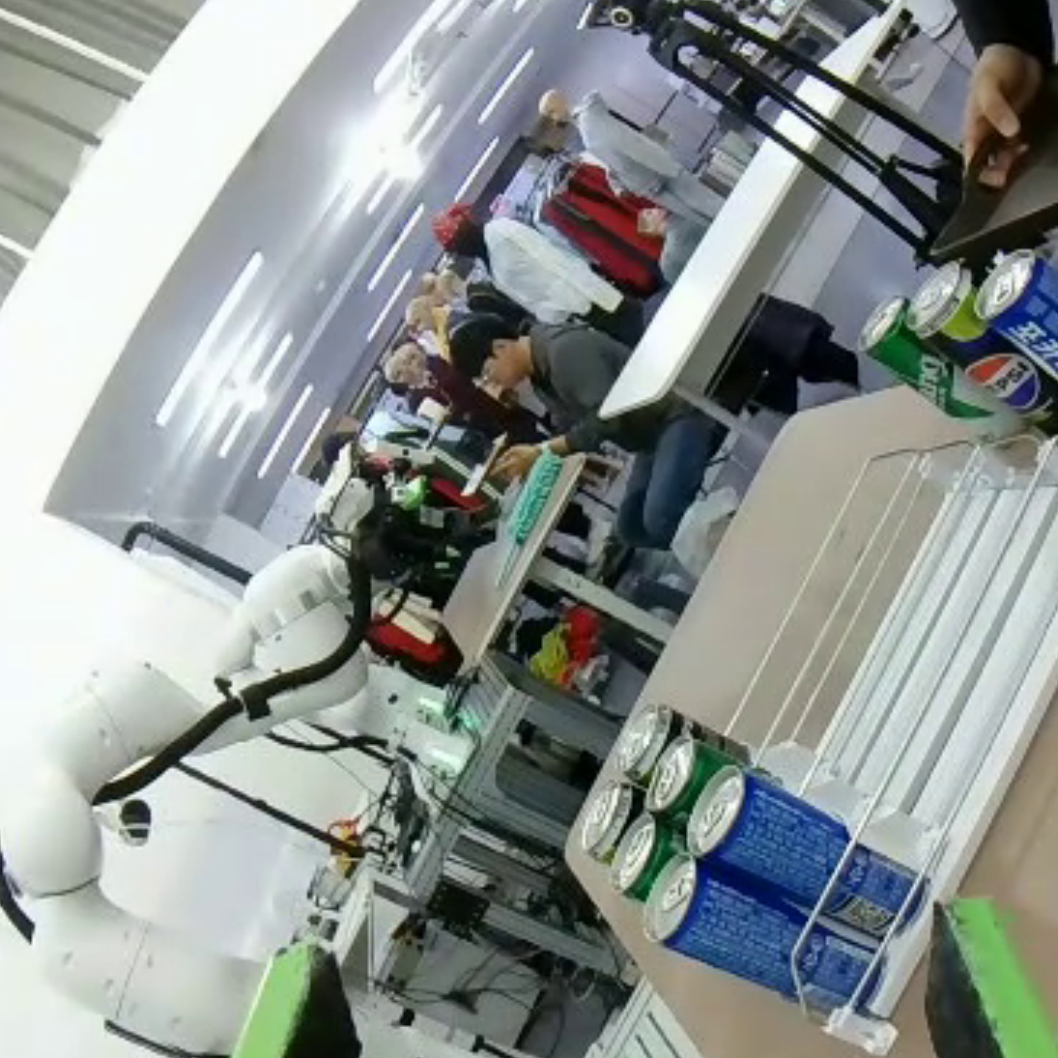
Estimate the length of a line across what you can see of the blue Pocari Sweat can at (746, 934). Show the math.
Real size: about 13.5 cm
Endpoints: (652, 887), (867, 994)
Apparent size = sqrt((867 - 652)^2 + (994 - 887)^2) = 240 px
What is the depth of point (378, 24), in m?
3.931
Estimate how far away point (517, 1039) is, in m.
3.270
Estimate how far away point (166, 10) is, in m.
3.400
